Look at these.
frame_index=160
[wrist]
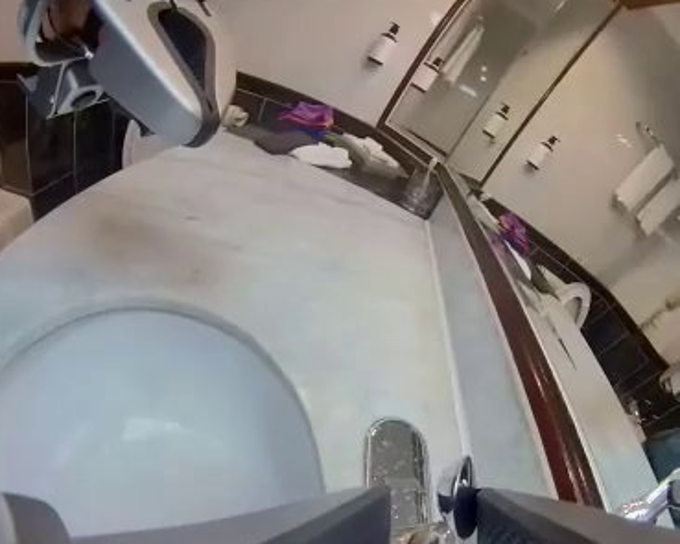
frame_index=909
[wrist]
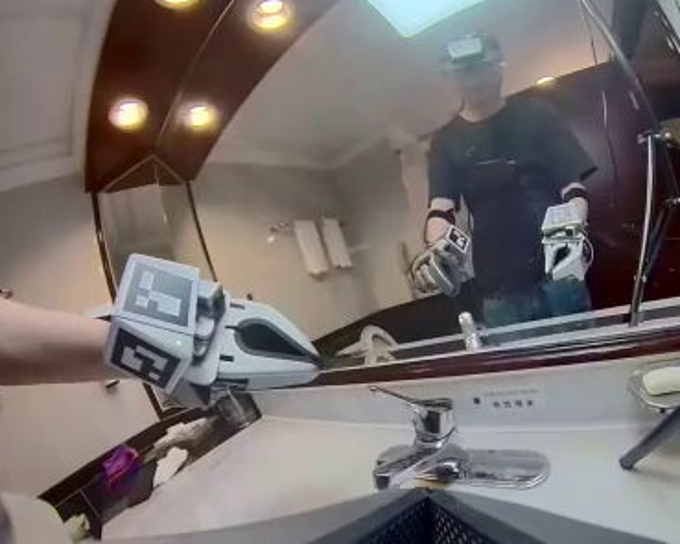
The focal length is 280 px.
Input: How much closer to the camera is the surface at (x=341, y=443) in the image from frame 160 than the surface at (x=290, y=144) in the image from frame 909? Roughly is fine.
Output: 1.81 m
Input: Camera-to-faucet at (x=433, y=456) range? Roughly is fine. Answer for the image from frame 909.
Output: 0.26 m
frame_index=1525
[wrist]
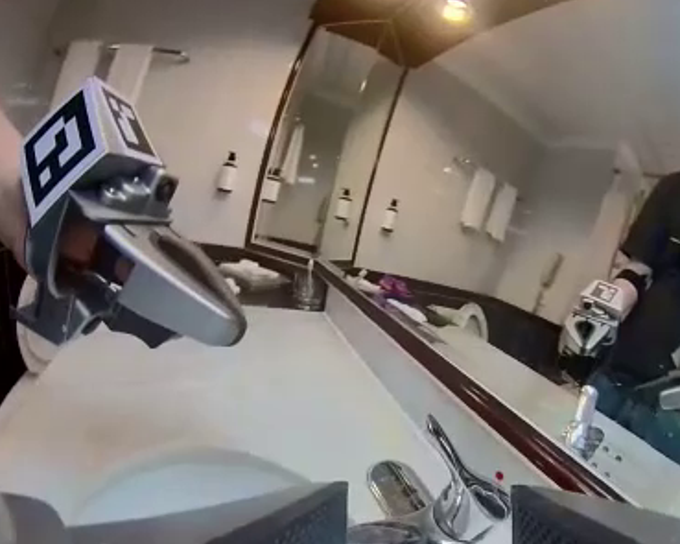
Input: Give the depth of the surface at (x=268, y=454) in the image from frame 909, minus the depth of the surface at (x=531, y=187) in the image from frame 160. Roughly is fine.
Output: -0.54 m
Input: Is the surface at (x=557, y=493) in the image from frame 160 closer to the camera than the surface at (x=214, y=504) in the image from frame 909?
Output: Yes
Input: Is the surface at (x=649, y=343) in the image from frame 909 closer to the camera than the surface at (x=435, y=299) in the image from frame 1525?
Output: Yes
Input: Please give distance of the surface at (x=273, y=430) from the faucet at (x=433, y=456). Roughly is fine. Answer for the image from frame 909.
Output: 0.61 m
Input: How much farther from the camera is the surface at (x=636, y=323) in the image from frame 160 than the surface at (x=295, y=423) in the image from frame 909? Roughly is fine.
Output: 0.22 m
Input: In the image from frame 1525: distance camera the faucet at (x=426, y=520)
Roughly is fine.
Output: 0.16 m
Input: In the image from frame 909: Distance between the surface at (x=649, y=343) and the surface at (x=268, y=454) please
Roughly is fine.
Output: 0.76 m
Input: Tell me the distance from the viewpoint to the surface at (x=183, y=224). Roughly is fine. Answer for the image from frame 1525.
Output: 1.23 m
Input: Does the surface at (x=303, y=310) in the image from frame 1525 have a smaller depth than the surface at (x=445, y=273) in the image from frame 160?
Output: No
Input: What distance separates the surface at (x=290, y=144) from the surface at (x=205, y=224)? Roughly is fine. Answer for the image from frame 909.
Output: 0.82 m
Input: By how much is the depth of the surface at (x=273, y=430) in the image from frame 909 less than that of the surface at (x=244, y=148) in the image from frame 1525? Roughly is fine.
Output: 0.48 m
